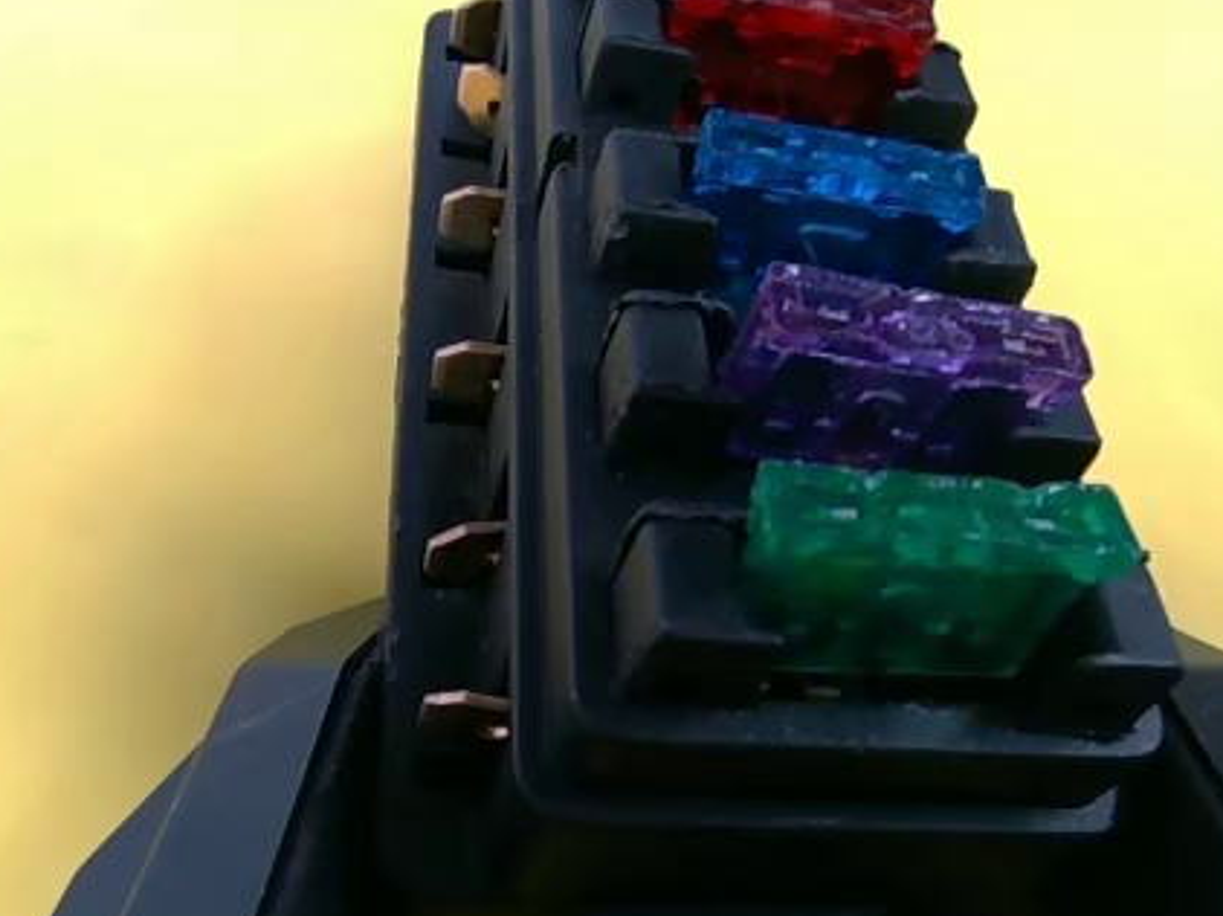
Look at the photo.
teleop here, will the green fuse near <888, 569> fit between the pads at 2.5cm open? (yes/no) yes
What's the camera's distance to the red fuse near <798, 47>? In cm, please. Roughly is fine. 9cm, roughly.
